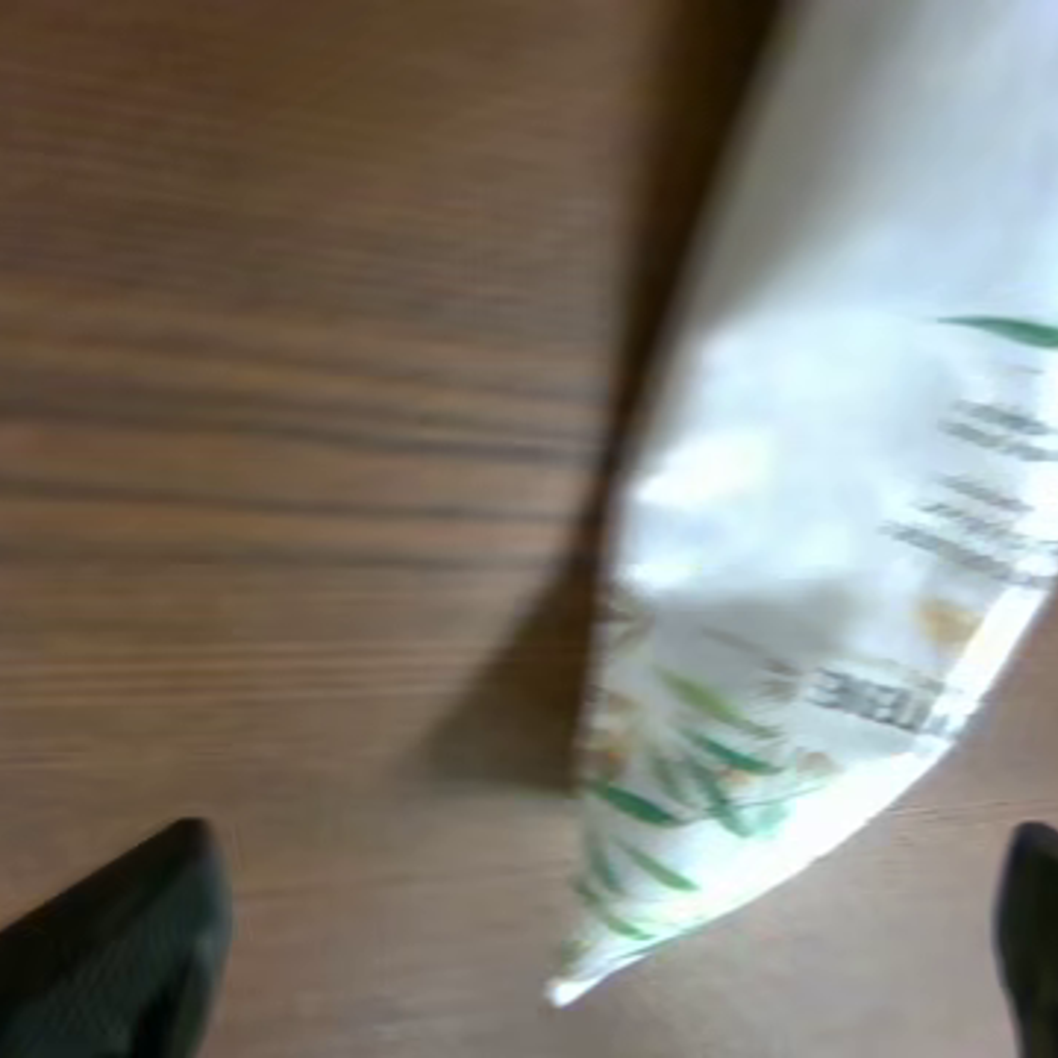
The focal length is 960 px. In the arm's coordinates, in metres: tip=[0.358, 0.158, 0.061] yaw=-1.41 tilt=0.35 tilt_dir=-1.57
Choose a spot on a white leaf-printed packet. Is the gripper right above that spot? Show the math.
White leaf-printed packet: at (983, 166)
Going straight down, the gripper lands at: (457, 557)
Offset right in the picture ≈ 0.062 m
Offset up in the picture ≈ 0.060 m
Picture right, in the arm's axes = (cos(yaw), sin(yaw)) = (cos(-1.41), sin(-1.41)) = (0.160, -0.987)
Picture up, in the arm's axes = (-sin(yaw), cos(yaw)) = (0.987, 0.160)
Move = offset right · picture right + offset up · picture up = 0.062 · (0.160, -0.987) + 0.060 · (0.987, 0.160) = (0.069, -0.052) m
New position = tip + move = (0.358, 0.158) + (0.069, -0.052) = (0.427, 0.106) m
Length of the move = √(0.069² + (-0.052)²) = 0.086 m
Lined up (within 0.02 m)? 0.086 ≥ 0.02, so no
